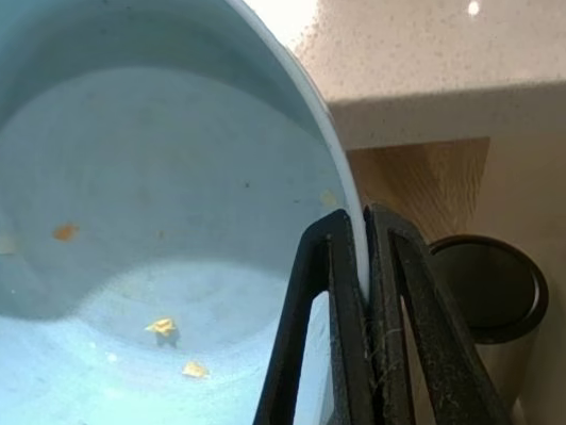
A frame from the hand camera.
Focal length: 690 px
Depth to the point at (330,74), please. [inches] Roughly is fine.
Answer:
17 inches
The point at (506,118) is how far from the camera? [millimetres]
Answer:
427 millimetres
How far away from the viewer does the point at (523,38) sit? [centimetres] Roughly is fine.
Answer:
45 centimetres
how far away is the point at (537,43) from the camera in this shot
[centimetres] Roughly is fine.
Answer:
45 centimetres
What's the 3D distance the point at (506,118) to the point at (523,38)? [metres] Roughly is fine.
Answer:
0.06 metres
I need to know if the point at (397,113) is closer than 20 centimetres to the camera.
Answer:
No
